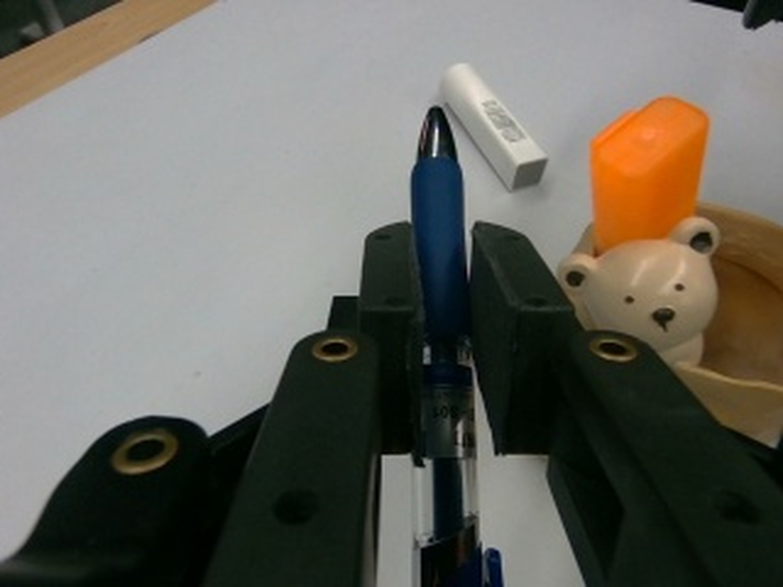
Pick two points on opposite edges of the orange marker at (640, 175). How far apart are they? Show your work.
True span: about 2.4 cm
Edge pixels: (594, 177), (699, 173)
Apparent span = sqrt((699 - 594)^2 + (177 - 173)^2) = 105 px
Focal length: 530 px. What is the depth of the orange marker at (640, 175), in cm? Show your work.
Distance from the camera = focal length * true span / apparent span = 530 * 2.4 / 105 = 12.1 cm
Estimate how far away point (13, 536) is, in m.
0.170
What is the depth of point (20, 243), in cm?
24.8
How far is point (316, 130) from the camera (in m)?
0.309
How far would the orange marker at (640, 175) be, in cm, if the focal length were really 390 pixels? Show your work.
Distance from the camera = focal length * true span / apparent span = 390 * 2.4 / 105 = 8.9 cm
